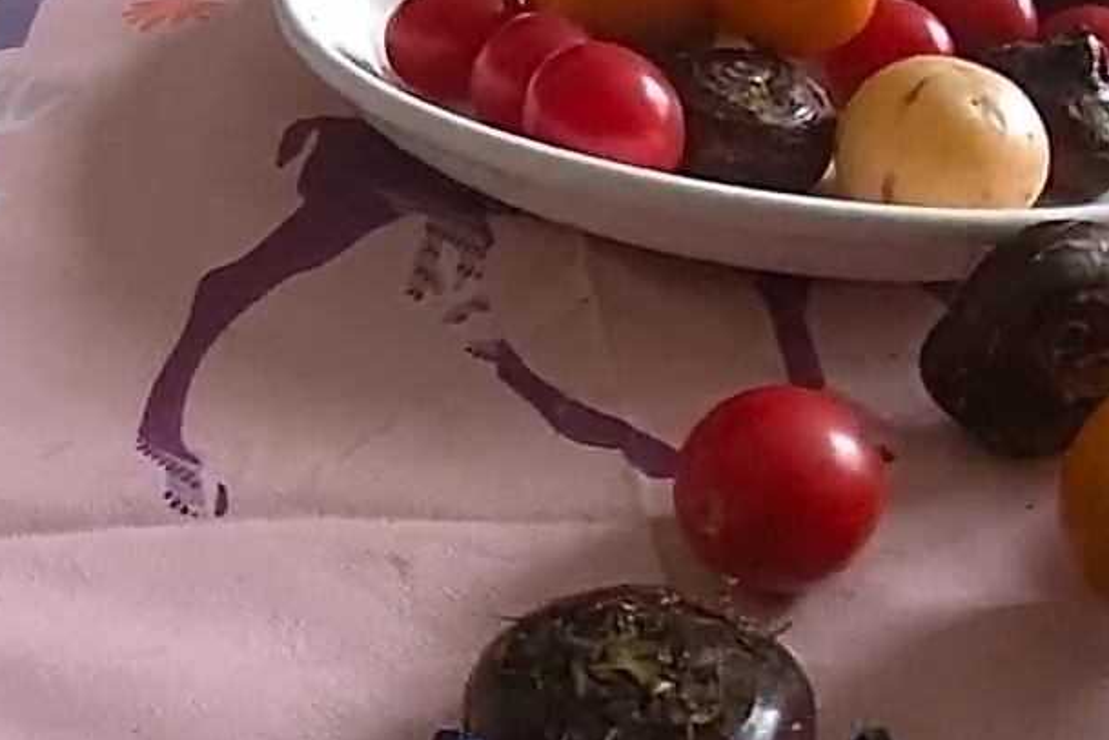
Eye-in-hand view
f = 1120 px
Input: From what you can see, is the red tomato at (782, 469) too wide to fit between fingers opened to 0.5 in?
Output: yes
Input: The dark wrinkled fruit at (1055, 321): which way does the red tomato at (782, 469) have to move to get there, right or left?
Output: right
Input: Quick one: in the image, is the dark wrinkled fruit at (1055, 321) down or up from the red tomato at (782, 469)?
Output: up
